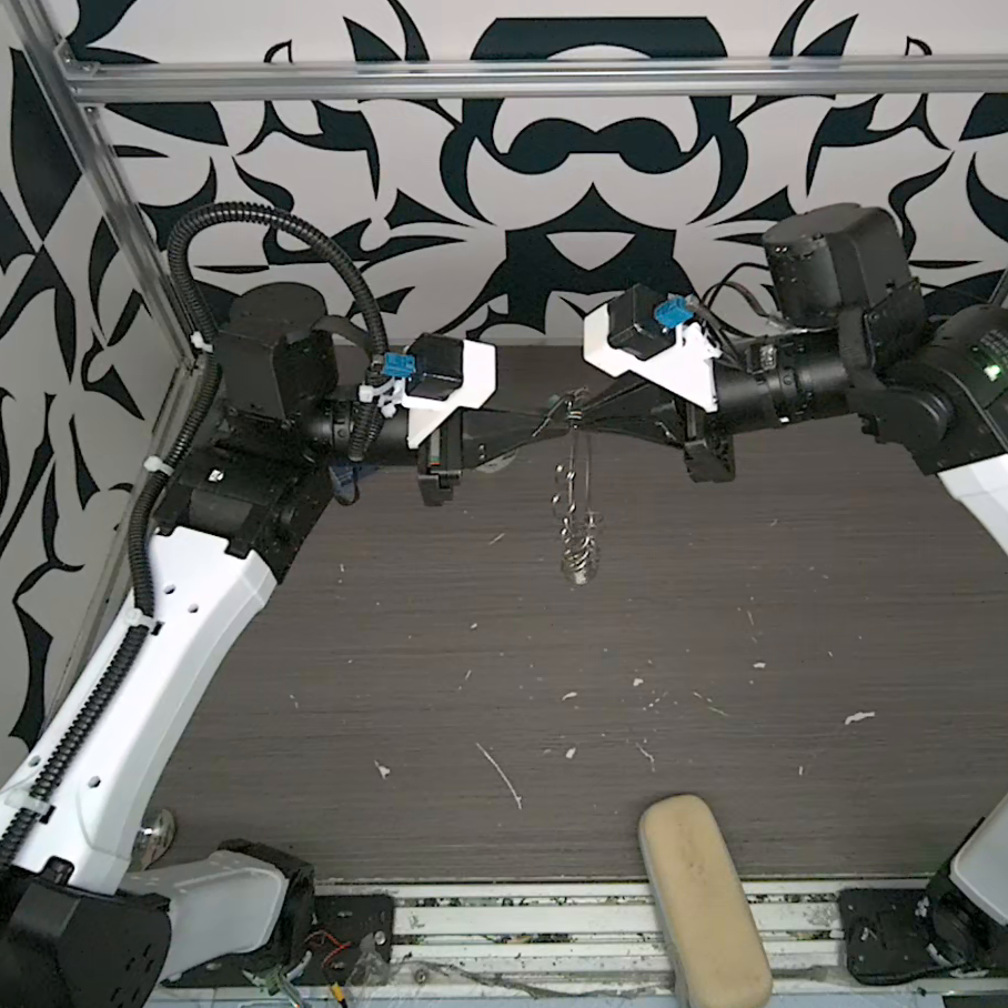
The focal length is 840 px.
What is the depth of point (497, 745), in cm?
86.8
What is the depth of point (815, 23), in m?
0.922
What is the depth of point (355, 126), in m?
1.007
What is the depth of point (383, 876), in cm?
79.2
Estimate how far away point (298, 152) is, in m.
1.028
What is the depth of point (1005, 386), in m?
0.421
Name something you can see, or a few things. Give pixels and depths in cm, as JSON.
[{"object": "beige glasses case", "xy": [703, 894], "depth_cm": 74.6}]
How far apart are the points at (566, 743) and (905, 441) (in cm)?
56.4
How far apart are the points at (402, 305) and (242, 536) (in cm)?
78.4
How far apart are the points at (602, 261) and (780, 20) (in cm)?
37.6
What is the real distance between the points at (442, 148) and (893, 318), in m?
0.721
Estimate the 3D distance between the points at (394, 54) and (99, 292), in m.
0.476
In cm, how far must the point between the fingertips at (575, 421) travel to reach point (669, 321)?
14.0
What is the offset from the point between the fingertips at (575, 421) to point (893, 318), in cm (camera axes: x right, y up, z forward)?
17.0, 5.5, -12.4
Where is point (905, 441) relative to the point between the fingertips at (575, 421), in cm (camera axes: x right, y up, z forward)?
16.7, -1.2, -14.5
